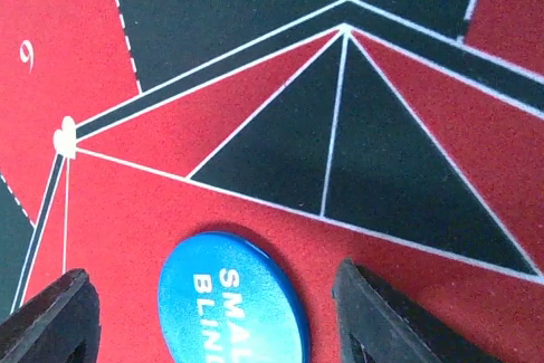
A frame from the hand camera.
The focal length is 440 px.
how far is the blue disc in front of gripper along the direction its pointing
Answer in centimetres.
1.0 cm

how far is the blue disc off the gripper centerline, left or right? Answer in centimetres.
0.4 cm right

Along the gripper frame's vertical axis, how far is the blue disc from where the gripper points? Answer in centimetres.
1.6 cm down

